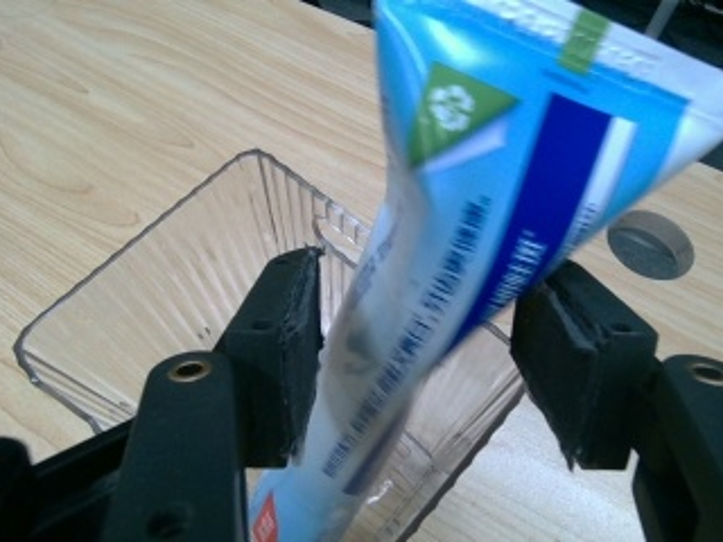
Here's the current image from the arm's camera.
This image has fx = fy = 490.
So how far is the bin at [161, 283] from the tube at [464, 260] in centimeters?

11.9 cm

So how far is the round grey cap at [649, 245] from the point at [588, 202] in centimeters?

26.3 cm

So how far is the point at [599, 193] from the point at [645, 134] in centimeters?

1.0 cm

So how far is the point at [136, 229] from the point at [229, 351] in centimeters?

24.0 cm

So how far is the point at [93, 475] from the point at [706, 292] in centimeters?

30.0 cm

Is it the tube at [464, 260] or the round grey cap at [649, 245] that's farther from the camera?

The round grey cap

